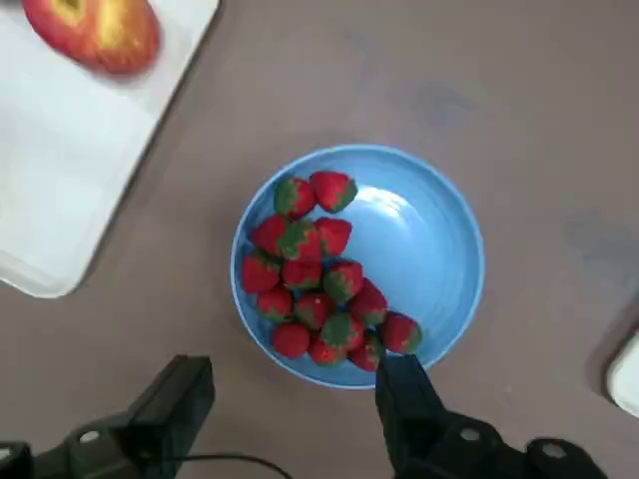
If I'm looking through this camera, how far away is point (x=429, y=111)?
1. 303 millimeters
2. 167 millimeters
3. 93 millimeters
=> 1.
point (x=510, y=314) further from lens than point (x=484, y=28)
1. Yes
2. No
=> 1.
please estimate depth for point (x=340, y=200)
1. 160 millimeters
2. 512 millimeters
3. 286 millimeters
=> 3.
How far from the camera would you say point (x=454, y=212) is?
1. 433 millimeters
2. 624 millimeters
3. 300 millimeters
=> 3.
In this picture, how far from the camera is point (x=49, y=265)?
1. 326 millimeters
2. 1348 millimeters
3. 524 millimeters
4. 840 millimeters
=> 1.
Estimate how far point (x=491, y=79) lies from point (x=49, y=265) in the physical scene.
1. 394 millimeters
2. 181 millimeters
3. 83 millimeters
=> 1.
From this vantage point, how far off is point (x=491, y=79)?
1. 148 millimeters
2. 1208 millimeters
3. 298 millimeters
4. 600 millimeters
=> 3.
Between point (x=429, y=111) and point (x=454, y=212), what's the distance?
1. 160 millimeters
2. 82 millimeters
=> 2.
